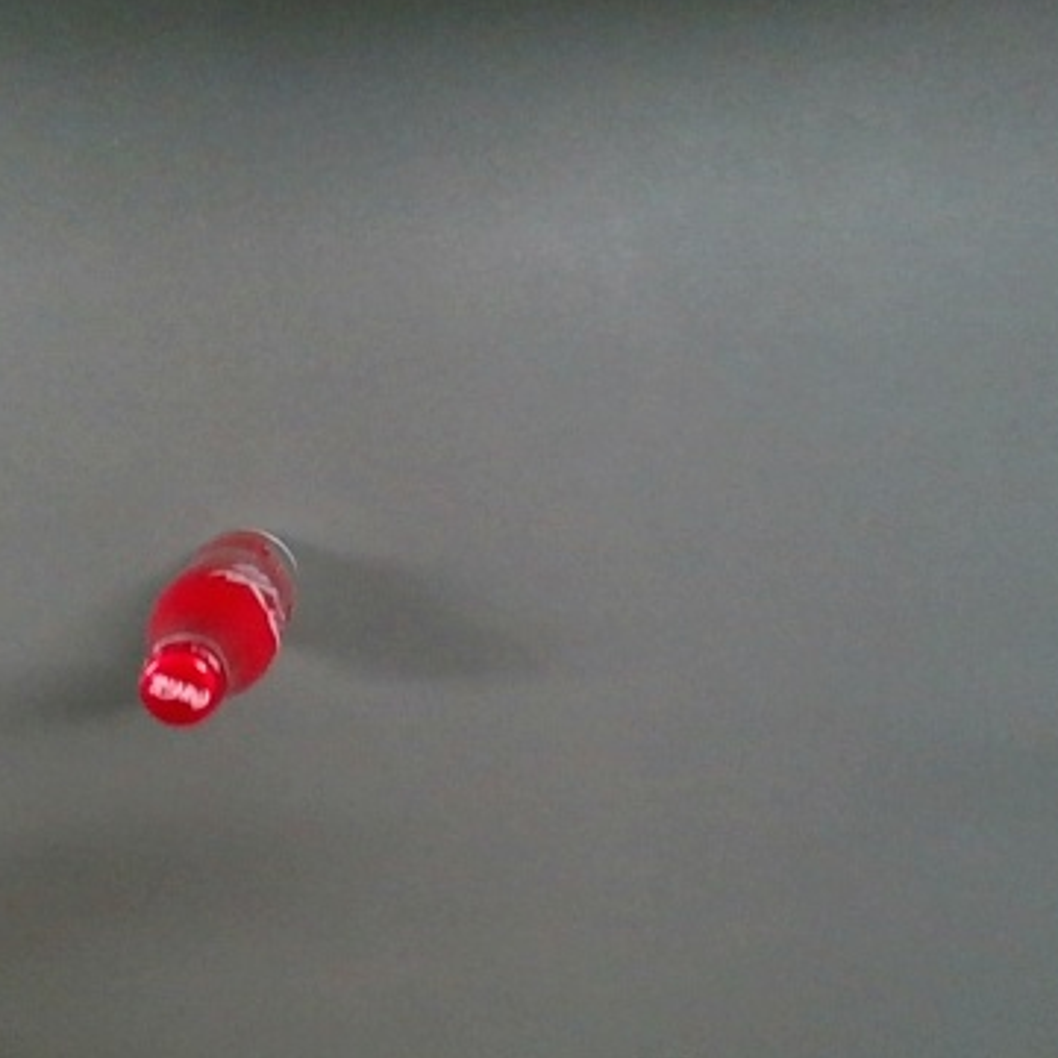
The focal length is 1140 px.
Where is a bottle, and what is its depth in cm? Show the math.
Pixel: (216, 627)
Edge pixels: (160, 600), (273, 657)
Span in the image = sqrt((273 - 160)^2 + (657 - 600)^2) = 127 px
Real span: about 4.8 cm
Depth = focal length * real span / span in the image = 1140 * 4.8 / 127 = 43.1 cm
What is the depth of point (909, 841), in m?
0.594
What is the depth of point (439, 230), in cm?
50.8
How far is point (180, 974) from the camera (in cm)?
61.5
